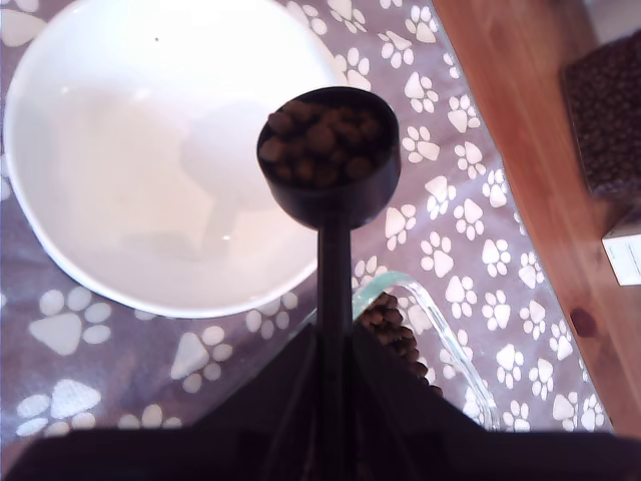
Prompt: What depth does the camera see pixel [63, 280] at, in inches? Round it. Number only.
Response: 8

Prompt: What's the straight distance from the bowl near [121, 150] over to pixel [441, 92], in inches? Round it. Number only.
Response: 10

Prompt: I want to know how far the bowl near [121, 150] is from the camera. In inches, please. Round it. Number only.
Response: 8

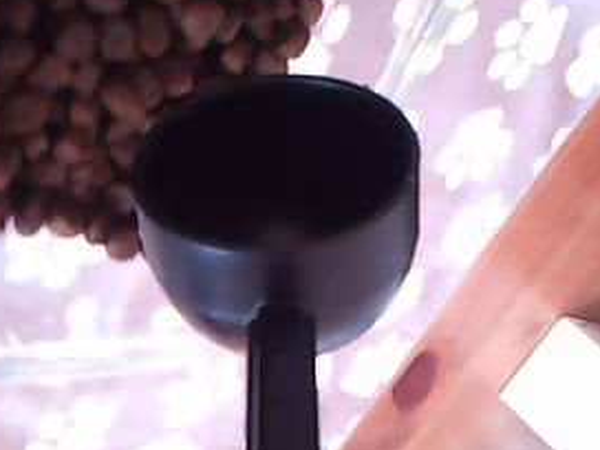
Prompt: What depth does the camera see pixel [376, 49] at, in inches? Round it. Number only.
Response: 12

Prompt: What's the straight distance from pixel [587, 166] over to the black spoon near [274, 199], in inches? Round it. Number only.
Response: 11

Prompt: I want to know how far the black spoon near [274, 199] is from the camera. In inches, please. Round it. Number only.
Response: 7

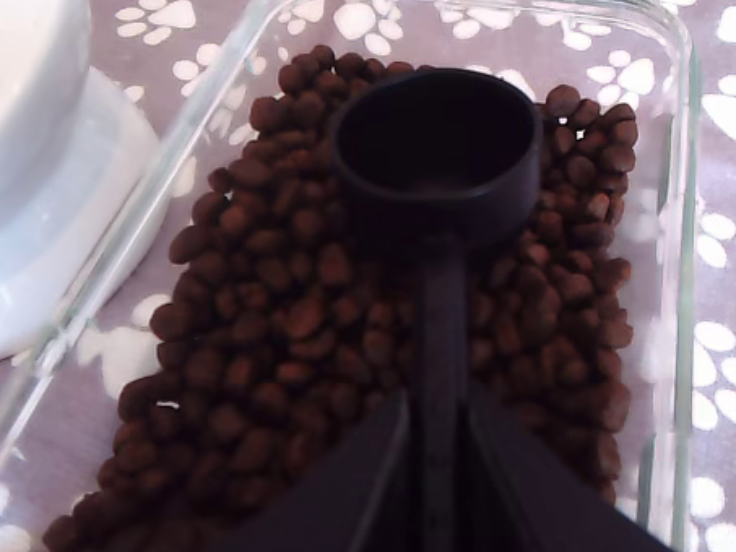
Prompt: What depth does the camera see the spoon near [436, 155] at, in inches? Round it. Number only.
Response: 7

Prompt: What's the straight distance from pixel [541, 354] over to the cat food near [286, 335], in inches? Round it. Number only.
Response: 2

Prompt: I want to know how far the cat food near [286, 335] is from the camera. In inches, please. Round it. Number only.
Response: 6

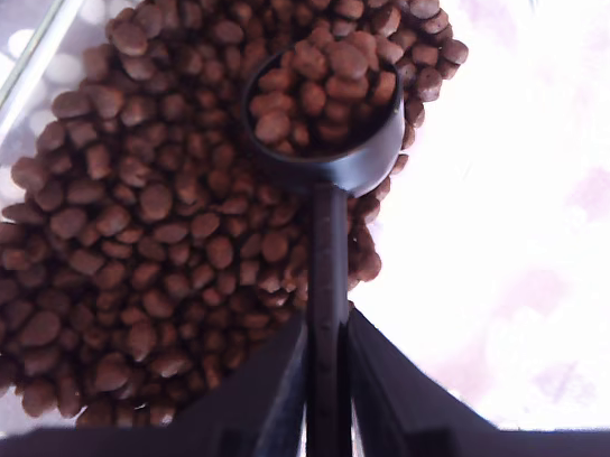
Prompt: What depth does the camera see pixel [548, 353] at, in inches? Round it. Number only.
Response: 9

Prompt: What's the straight distance from the black spoon near [323, 128] over to pixel [541, 313], in inches? Round it. Number only.
Response: 6

Prompt: I want to know how far pixel [541, 313] is from the camera. In inches, please. Round it. Number only.
Response: 9

